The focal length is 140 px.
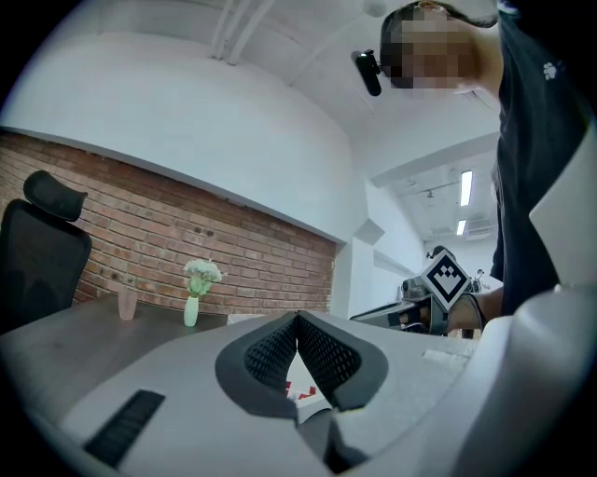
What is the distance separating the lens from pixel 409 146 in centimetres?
106.3

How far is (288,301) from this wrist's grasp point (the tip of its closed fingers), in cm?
96.4

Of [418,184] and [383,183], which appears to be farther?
[418,184]

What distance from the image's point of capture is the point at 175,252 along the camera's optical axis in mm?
610

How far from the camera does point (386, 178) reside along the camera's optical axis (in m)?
1.333

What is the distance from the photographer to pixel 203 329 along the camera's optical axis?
0.470 m

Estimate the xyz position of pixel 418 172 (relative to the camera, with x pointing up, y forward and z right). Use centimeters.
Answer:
(68.8, 113.2, 124.8)

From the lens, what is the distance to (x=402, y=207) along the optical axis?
292.0 cm

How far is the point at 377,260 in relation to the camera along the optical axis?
193.9cm

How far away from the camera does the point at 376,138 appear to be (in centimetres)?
139.5

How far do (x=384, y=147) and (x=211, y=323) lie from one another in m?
2.141

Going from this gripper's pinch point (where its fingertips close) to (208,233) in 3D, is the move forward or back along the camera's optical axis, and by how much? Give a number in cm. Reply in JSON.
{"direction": "forward", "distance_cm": 62.2}

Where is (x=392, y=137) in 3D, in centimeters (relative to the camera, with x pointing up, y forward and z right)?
(115.5, 122.6, 106.3)

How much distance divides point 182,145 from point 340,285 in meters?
1.538

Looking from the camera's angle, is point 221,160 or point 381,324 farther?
point 221,160

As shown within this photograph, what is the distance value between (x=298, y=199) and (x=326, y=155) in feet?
2.364

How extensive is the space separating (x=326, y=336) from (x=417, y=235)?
205.68 inches

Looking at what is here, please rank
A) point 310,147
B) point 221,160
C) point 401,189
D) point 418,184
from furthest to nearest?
point 401,189, point 418,184, point 310,147, point 221,160

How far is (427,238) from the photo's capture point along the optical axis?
4.264 metres

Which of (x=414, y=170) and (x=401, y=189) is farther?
(x=401, y=189)

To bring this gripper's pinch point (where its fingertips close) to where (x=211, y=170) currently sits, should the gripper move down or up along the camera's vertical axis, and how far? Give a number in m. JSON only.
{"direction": "up", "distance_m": 0.430}

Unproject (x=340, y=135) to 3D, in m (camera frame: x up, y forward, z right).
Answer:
(1.407, 1.631, 0.559)

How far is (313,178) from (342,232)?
545 millimetres

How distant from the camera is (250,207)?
86.1 centimetres

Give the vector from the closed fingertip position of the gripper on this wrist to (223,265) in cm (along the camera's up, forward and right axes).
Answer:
(-10.9, 64.8, -45.0)

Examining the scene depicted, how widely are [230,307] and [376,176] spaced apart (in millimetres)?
1761

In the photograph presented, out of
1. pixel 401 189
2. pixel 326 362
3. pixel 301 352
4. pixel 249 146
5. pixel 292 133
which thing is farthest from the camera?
pixel 401 189
